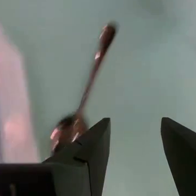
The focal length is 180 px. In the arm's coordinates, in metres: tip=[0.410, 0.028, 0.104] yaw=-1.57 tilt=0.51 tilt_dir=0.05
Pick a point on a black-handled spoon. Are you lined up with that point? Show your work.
Black-handled spoon: pixel (86, 92)
Spot straight below the gripper: (134, 125)
Offset right in the image: about -0.056 m
Offset up in the image: about 0.038 m
Image right, in the arm's axes = (cos(yaw), sin(yaw)) = (cos(-1.57), sin(-1.57)) = (0.001, -1.000)
Image up, in the arm's axes = (-sin(yaw), cos(yaw)) = (1.000, 0.001)
Move = offset right * image right + offset up * image up = -0.056 * (0.001, -1.000) + 0.038 * (1.000, 0.001) = (0.038, 0.056) m
Goal = tip + move = (0.410, 0.028) + (0.038, 0.056) = (0.448, 0.084) m
Length of the move = sqrt(0.038^2 + 0.056^2) = 0.068 m
Lined up (within 0.02 m)? 0.068 >= 0.02, so no
